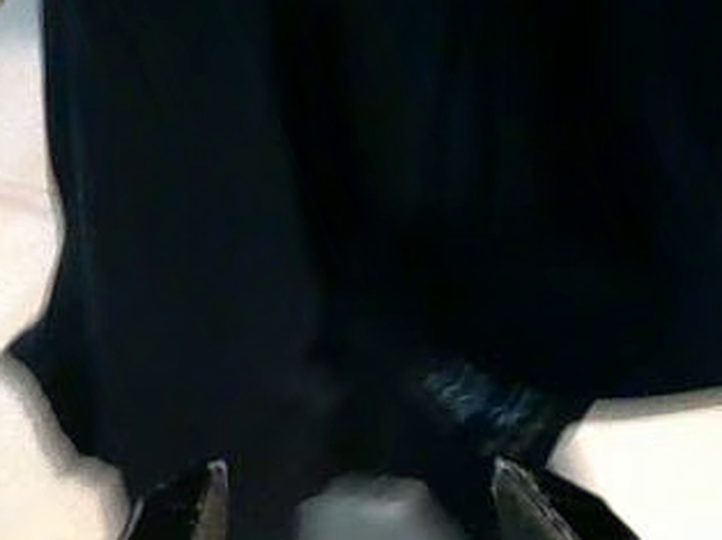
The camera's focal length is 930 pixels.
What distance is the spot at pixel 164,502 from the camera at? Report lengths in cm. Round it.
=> 10
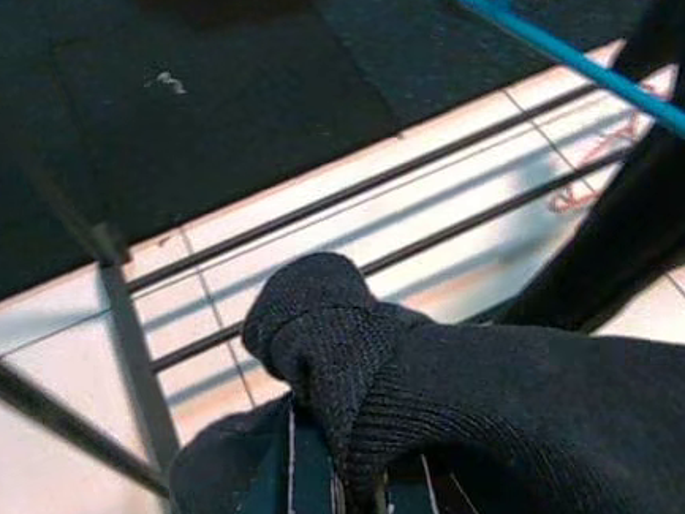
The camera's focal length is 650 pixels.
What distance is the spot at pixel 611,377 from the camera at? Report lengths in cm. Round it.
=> 11
